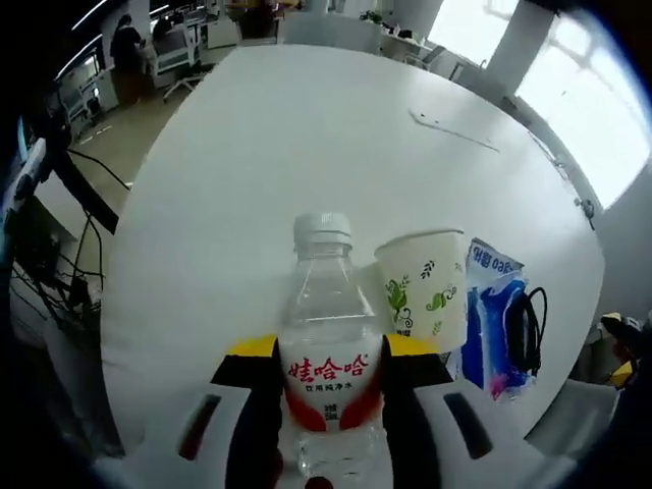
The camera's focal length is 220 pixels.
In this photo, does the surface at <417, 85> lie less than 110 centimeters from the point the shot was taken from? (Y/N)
Y

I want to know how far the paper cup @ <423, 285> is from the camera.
12.3 centimeters

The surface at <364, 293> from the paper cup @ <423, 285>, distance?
5.9 centimeters

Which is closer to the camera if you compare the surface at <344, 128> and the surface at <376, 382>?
the surface at <376, 382>

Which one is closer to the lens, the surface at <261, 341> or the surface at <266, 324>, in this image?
the surface at <261, 341>

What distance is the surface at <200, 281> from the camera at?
15.0 centimeters

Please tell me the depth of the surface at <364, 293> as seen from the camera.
17.2 centimeters

